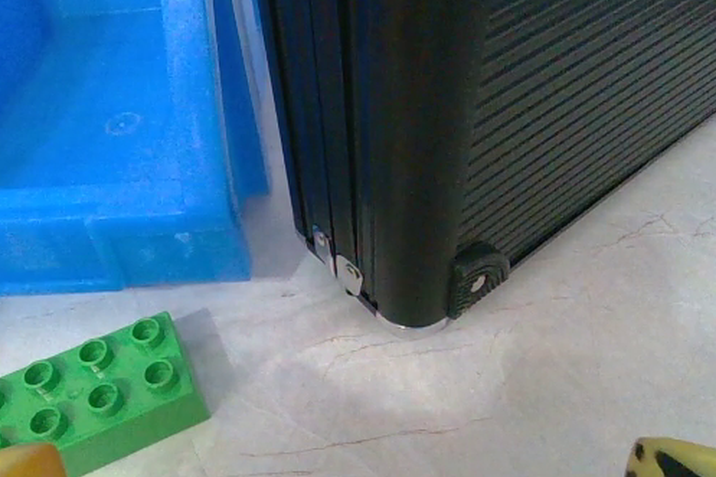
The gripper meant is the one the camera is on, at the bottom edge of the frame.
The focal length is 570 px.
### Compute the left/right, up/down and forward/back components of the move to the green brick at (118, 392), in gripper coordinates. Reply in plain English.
Move the gripper 2.5 inches left, 1.2 inches down and 2.2 inches forward.

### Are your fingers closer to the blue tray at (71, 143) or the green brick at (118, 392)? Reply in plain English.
The nearer one: the green brick.

